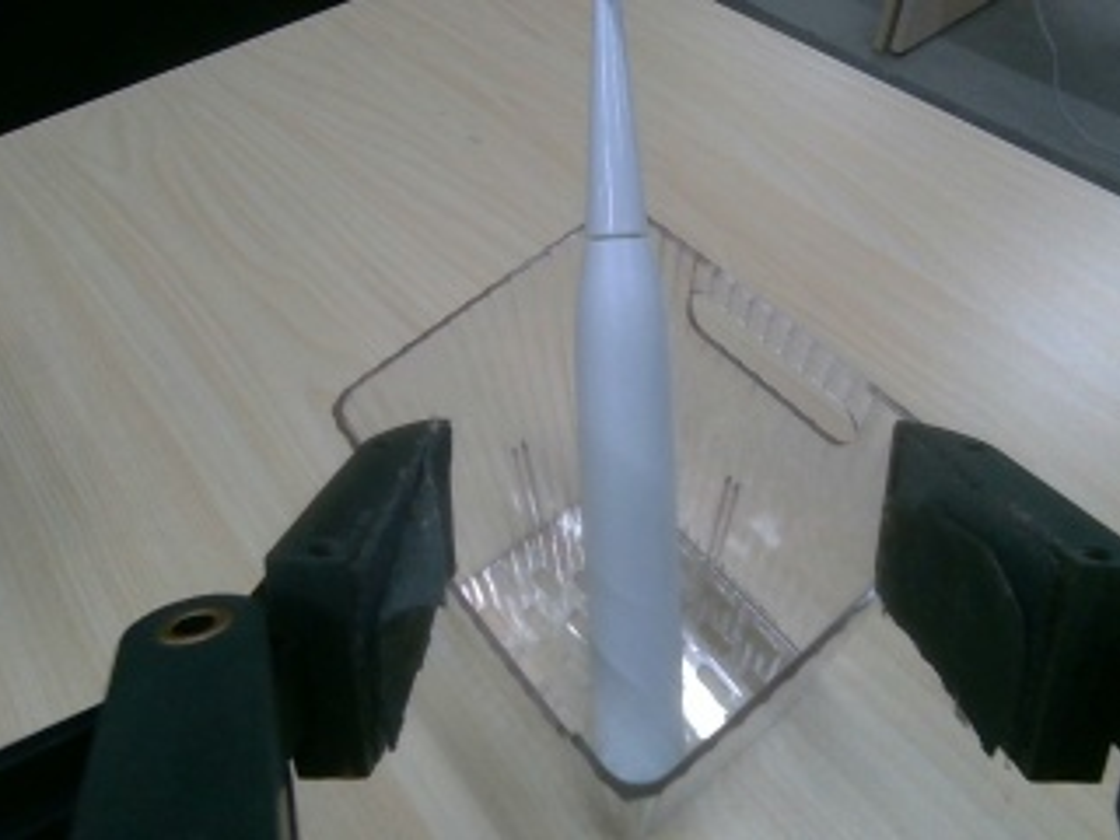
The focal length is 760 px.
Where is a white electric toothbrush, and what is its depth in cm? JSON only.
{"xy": [628, 509], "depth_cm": 19.0}
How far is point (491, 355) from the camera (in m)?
0.20
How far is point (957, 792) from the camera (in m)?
0.22
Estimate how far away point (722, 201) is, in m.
0.37
